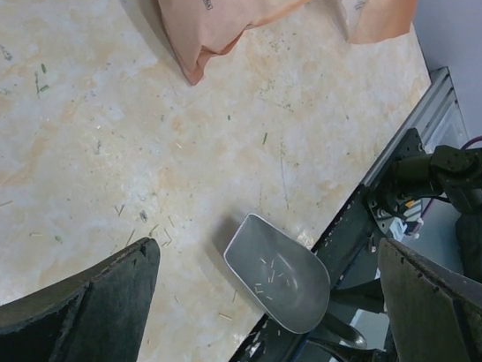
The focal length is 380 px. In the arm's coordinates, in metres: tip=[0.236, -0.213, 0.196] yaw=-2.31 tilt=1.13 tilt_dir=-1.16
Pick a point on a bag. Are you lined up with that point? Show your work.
Bag: pixel (207, 13)
Where the gripper would land if lowered straight down: (108, 243)
Gap right in the image ≈ 0.047 m
Gap up in the image ≈ 0.177 m
Image right, in the arm's axes = (cos(yaw), sin(yaw)) = (cos(-2.31), sin(-2.31)) = (-0.674, -0.739)
Image up, in the arm's axes = (-sin(yaw), cos(yaw)) = (0.739, -0.674)
Move = gap right · image right + gap up · image up = 0.047 · (-0.674, -0.739) + 0.177 · (0.739, -0.674) = (0.099, -0.154) m
Goal = tip + move = (0.236, -0.213) + (0.099, -0.154) = (0.335, -0.367) m
Length of the move = √(0.099² + (-0.154)²) = 0.183 m
Lined up (within 0.02 m)? 0.183 ≥ 0.02, so no
